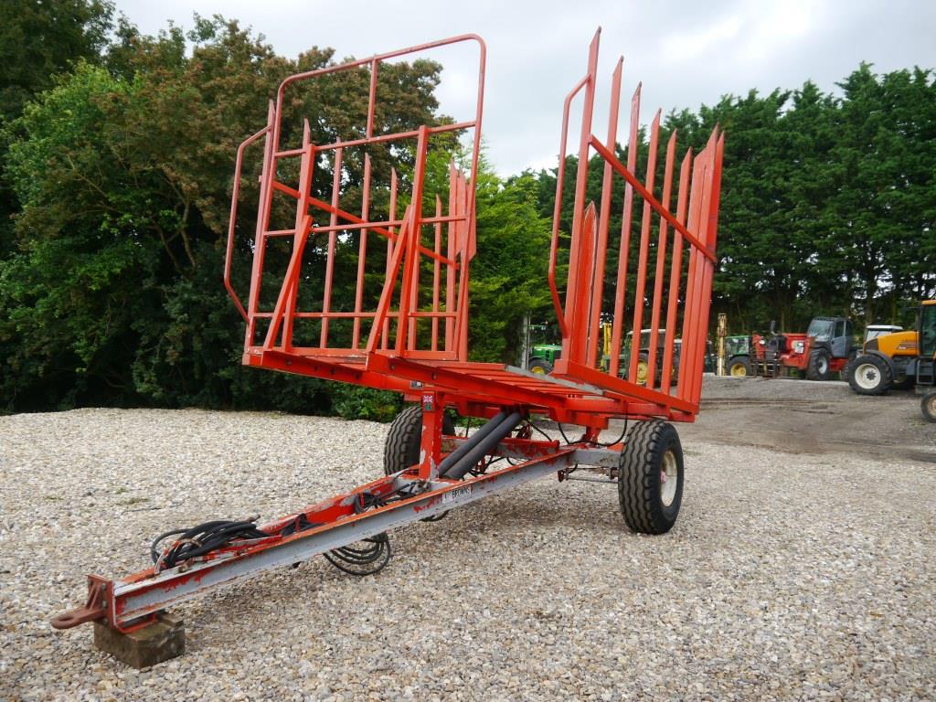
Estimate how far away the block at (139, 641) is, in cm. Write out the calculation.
Opposite edges: (94, 643), (185, 632)
Physical span: about 39.2 cm
Span in the image = sqrt((185 - 94)^2 + (643 - 632)^2) = 92 px
Focal length: about 760 px
Distance = focal length * physical span / span in the image = 760 * 39.2 / 92 = 323.8 cm
